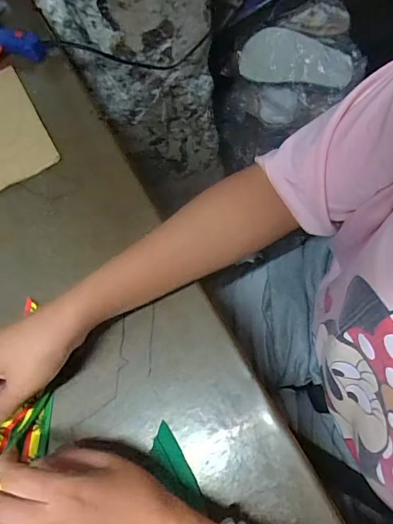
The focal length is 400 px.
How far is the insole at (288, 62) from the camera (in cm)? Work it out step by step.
Endpoints: (239, 53), (353, 63)
Physical size ≈ 21.3 cm
Size in the image = sqrt((353 - 239)^2 + (63 - 53)^2) = 114 px
Distance from the camera = focal length * physical size / size in the image = 400 * 21.3 / 114 = 74.7 cm
